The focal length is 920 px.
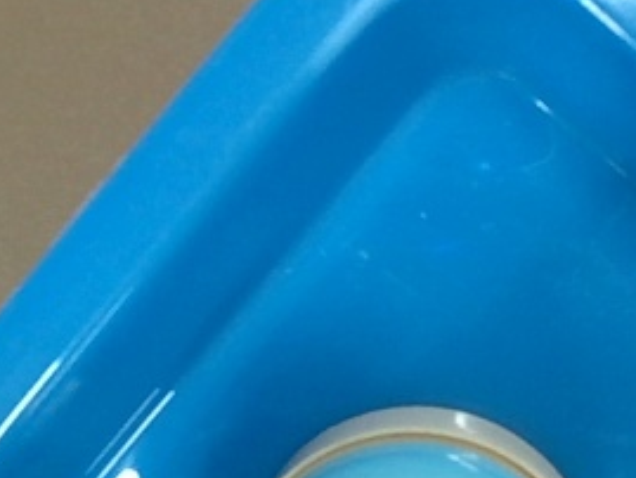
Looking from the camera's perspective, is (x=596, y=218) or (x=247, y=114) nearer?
(x=247, y=114)

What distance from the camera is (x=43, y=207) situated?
0.177 meters

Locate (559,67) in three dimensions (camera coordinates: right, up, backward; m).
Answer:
(0.039, 0.028, -0.145)

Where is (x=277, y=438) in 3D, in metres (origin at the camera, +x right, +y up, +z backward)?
(-0.007, -0.036, -0.168)

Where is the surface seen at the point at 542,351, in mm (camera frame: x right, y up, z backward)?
(40, -20, -160)

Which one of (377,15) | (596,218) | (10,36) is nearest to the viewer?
(377,15)

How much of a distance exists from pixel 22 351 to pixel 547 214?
8.8 centimetres

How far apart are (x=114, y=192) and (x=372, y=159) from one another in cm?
4.6

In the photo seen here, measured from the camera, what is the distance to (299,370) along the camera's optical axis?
6.56 inches

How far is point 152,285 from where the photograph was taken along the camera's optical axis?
140mm

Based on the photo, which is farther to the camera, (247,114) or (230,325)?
(230,325)

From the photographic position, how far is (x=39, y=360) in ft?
0.458

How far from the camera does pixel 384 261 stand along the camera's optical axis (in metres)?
0.163

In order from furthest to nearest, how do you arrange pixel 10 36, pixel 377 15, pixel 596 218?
pixel 10 36 → pixel 596 218 → pixel 377 15

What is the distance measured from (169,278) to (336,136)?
34 millimetres

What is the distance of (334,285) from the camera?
165mm

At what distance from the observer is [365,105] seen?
0.148 meters

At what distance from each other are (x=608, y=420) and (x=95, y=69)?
113 millimetres

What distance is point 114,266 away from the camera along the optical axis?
13.8 centimetres

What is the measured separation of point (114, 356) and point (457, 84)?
7.1cm

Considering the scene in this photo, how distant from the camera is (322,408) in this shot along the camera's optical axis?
16.6 centimetres

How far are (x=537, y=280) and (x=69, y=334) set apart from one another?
0.078 m
